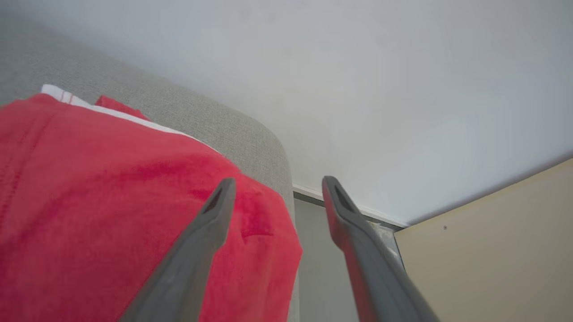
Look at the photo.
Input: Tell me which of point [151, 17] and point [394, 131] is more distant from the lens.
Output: point [394, 131]
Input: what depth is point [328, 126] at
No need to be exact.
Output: around 20 inches
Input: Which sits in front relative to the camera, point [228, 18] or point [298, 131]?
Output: point [228, 18]
